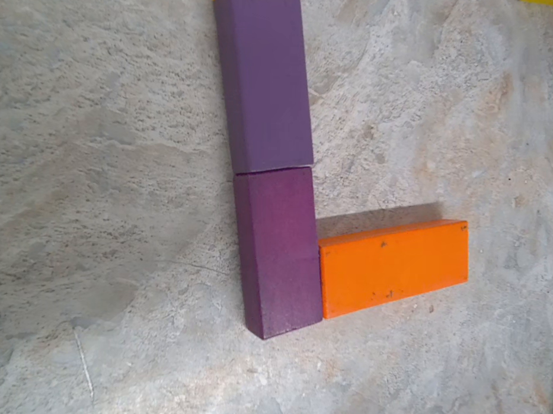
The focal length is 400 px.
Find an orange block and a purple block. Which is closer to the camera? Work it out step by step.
Orange block: pixel (380, 266), depth ≈ 16.8 cm
Purple block: pixel (273, 195), depth ≈ 14.4 cm
Depths: 14.4 < 16.8
Answer: purple block
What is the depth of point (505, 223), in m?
0.22
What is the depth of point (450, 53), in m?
0.20
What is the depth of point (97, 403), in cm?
13.5
